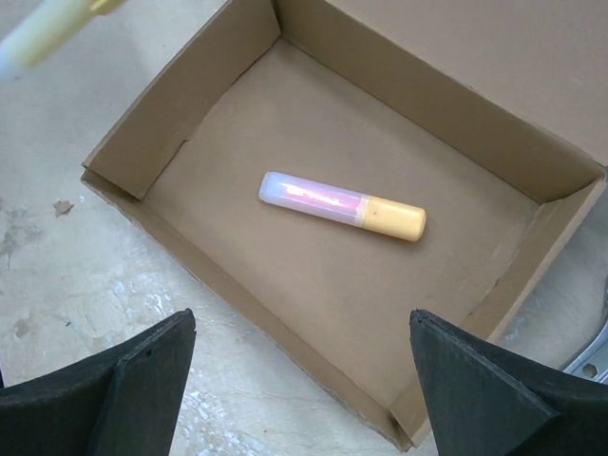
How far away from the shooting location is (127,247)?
1.036 ft

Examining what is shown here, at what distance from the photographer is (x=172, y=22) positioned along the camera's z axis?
36.2cm

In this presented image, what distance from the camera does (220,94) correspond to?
0.33 meters

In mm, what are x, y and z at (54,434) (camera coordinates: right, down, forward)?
(-40, 33, 65)

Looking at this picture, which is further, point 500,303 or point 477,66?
point 477,66

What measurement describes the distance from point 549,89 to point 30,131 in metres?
0.40

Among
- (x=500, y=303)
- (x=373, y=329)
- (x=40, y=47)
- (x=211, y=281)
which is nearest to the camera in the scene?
(x=40, y=47)

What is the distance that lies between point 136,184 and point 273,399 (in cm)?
18.3

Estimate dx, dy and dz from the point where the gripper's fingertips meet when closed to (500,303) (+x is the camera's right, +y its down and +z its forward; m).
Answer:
(0.114, 0.016, 0.089)

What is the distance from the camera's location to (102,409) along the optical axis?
8.0cm

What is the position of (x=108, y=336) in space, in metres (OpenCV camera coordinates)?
(-0.143, 0.080, 0.300)

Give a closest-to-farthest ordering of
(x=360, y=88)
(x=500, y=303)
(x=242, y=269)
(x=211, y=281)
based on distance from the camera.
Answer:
(x=500, y=303)
(x=211, y=281)
(x=242, y=269)
(x=360, y=88)

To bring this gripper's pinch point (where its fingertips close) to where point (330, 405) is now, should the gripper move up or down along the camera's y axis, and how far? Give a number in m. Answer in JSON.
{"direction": "down", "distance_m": 0.090}

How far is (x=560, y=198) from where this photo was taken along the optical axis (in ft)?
0.88

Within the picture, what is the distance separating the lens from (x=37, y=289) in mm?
316

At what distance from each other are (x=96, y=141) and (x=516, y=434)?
0.36 m

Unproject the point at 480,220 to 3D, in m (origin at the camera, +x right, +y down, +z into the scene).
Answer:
(0.125, -0.005, 0.290)

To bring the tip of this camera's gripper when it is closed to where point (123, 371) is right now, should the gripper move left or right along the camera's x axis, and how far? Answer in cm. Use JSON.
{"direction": "left", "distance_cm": 3.9}

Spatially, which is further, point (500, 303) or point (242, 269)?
point (242, 269)

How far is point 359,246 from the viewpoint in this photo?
295mm

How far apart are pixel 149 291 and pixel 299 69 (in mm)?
209

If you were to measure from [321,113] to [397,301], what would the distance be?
0.15m

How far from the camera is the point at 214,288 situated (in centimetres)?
25.1

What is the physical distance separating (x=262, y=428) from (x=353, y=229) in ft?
0.49

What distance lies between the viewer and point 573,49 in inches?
10.38

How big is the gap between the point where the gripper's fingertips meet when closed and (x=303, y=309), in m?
0.14
